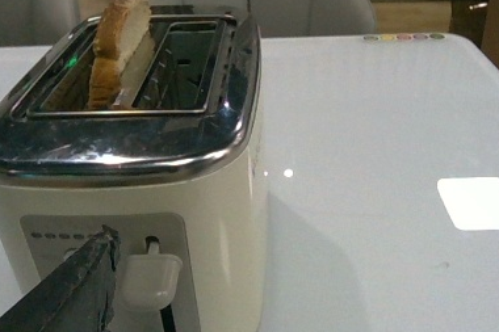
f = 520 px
To grasp the lever at (x=151, y=280), the gripper must open about 0.026 m.
